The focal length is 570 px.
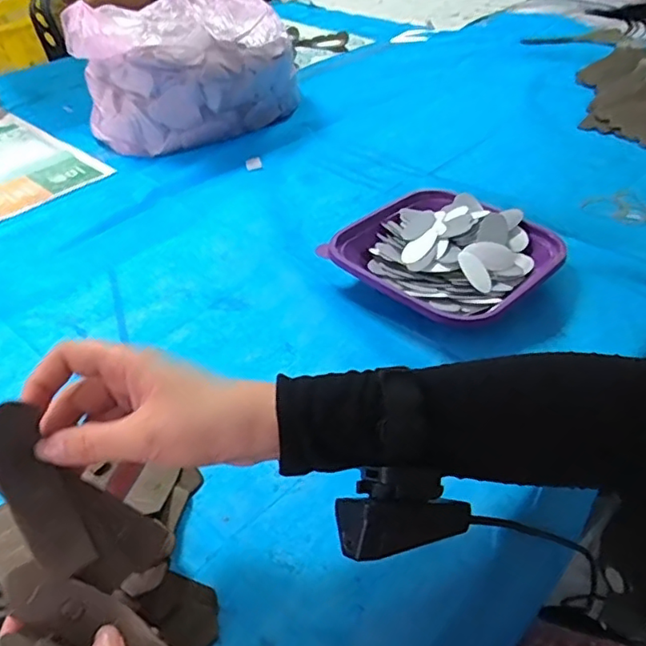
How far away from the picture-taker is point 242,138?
82.8 centimetres

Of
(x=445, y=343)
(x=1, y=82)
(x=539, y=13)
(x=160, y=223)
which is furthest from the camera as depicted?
(x=539, y=13)

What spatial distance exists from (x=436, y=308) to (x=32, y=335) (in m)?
0.363

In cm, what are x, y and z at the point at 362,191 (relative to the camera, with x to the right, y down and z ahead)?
(4.8, -16.1, 70.6)

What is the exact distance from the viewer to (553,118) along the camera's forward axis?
0.852 meters

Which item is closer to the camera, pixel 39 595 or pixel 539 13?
pixel 39 595

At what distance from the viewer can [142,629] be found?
0.274m

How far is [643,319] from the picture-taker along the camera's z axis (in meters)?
0.536

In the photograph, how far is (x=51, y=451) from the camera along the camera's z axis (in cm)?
28.7

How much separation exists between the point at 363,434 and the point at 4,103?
964 millimetres

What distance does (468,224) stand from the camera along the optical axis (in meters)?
0.555

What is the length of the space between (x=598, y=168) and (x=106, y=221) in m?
0.611

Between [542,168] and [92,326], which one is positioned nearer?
[92,326]

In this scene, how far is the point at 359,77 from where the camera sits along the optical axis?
98.5cm

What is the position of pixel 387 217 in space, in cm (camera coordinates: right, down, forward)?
(6.8, -11.0, 59.9)

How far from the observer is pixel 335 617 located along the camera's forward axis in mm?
328

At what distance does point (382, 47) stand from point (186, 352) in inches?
34.78

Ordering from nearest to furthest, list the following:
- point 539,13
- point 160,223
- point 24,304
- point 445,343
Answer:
point 445,343 → point 24,304 → point 160,223 → point 539,13

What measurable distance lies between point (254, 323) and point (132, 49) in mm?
400

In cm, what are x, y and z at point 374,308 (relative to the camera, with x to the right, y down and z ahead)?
(4.8, -1.3, 53.6)

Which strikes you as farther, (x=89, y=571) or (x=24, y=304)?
(x=24, y=304)

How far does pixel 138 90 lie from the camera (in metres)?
0.734

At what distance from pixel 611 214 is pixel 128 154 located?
624 millimetres
